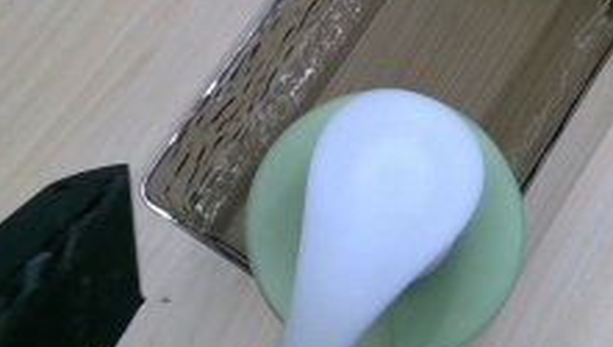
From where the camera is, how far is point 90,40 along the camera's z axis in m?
0.397

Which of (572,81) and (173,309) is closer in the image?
(572,81)

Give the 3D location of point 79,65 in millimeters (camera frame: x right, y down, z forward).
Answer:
(-146, -70, 395)

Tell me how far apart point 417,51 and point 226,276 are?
0.179m

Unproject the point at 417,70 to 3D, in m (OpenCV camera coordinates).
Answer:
(0.069, -0.063, 0.366)

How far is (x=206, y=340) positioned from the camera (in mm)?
355

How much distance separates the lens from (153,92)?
0.385 meters

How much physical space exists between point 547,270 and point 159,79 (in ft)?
0.864

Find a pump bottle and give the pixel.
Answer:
(384, 234)

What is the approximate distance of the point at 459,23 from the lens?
0.368 metres

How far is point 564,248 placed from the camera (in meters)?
0.341

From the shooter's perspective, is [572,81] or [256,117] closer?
[572,81]

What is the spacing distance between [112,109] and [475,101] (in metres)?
0.226

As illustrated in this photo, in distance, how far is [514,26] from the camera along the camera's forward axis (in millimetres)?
364

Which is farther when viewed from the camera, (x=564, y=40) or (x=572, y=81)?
(x=564, y=40)

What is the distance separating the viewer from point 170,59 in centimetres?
38.8

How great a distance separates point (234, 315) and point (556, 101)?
0.739 ft

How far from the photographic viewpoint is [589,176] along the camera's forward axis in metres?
0.344
